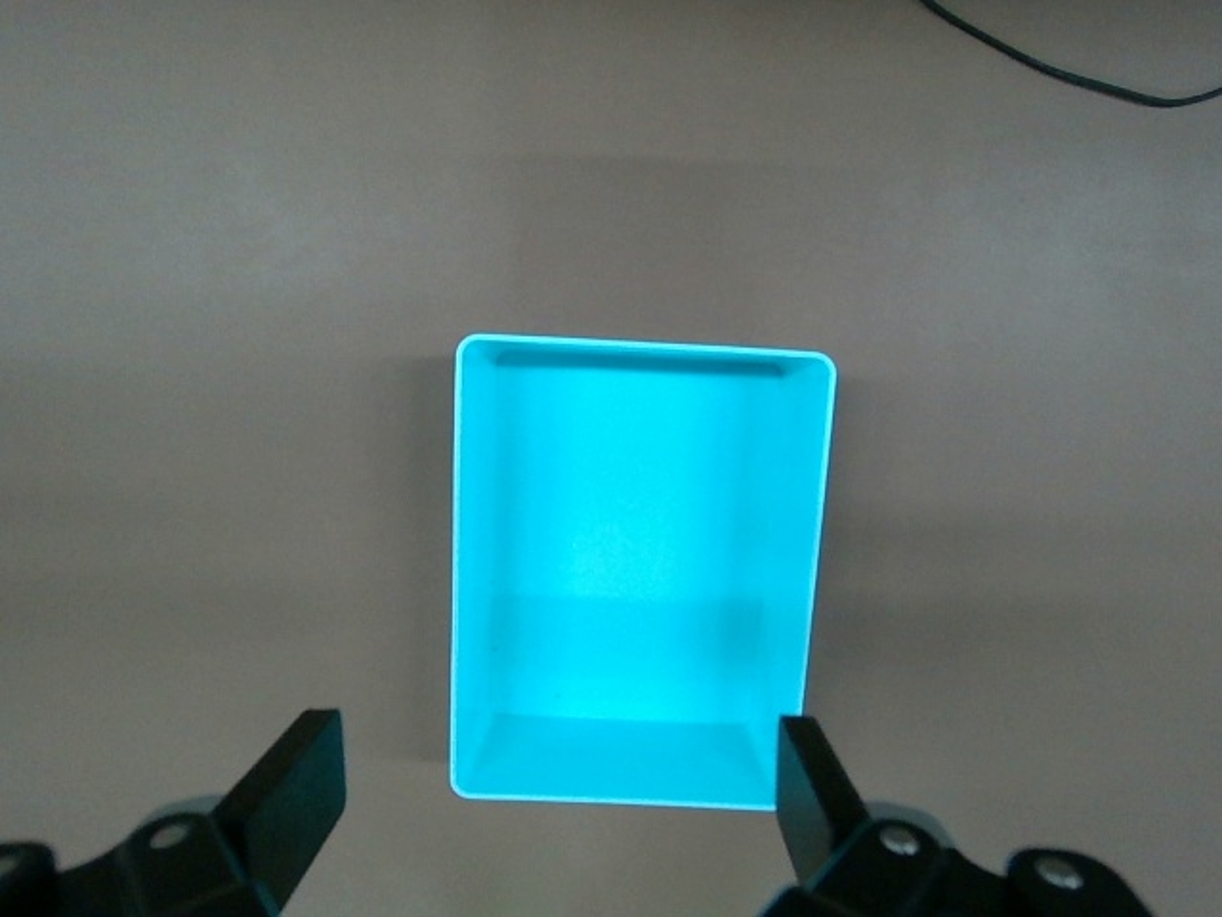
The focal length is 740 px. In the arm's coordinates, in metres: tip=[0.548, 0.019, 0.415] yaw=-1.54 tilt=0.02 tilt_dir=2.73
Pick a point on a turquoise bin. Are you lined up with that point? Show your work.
Turquoise bin: at (638, 482)
Where the gripper would land: (600, 473)
Gap right in the image: about 0.027 m
Gap up in the image: about -0.007 m
Image right, in the arm's axes = (cos(yaw), sin(yaw)) = (cos(-1.54), sin(-1.54)) = (0.031, -1.000)
Image up, in the arm's axes = (-sin(yaw), cos(yaw)) = (1.000, 0.031)
Move = gap right * image right + gap up * image up = 0.027 * (0.031, -1.000) + (-0.007) * (1.000, 0.031) = (-0.006, -0.027) m
Target = tip + move = (0.548, 0.019) + (-0.006, -0.027) = (0.542, -0.008) m
Distance to move = sqrt((-0.006)^2 + (-0.027)^2) = 0.028 m
Lined up (within 0.02 m)? 0.028 >= 0.02, so no
